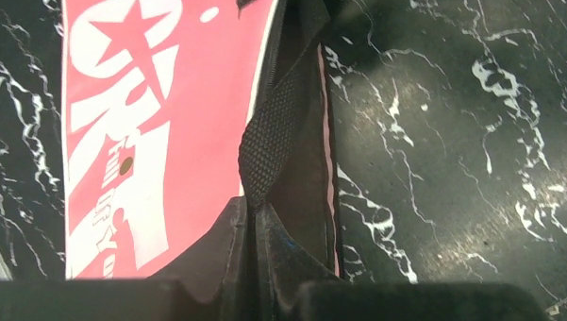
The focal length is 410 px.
1. Quick check: how far is the spot at (564, 296) from the spot at (347, 105) (cm)? A rough figure will do.
Just about 24 cm.
2. What's the straight distance from the spot at (368, 271) over to the spot at (542, 289) (cm)? A rough figure will do.
Close to 14 cm.
3. Depth to the spot at (451, 130), please. Use cm. A rough figure will do.
37 cm.
4. Could you estimate how far the spot at (347, 105) is from the camera (cm)? A rough figure will do.
The spot at (347, 105) sits about 39 cm away.
5. What's the camera's distance to the spot at (529, 248) (cm)? A rough figure will do.
The camera is 36 cm from the spot at (529, 248).
6. How far from the camera would you say the spot at (542, 289) is (cm)? A rough figure will do.
About 35 cm from the camera.
7. For this image, determine the depth of the spot at (368, 271). Use cm. A rough figure will do.
Somewhere near 38 cm.
8. Find the depth of the spot at (564, 296). Use cm. A rough figure will do.
35 cm, roughly.
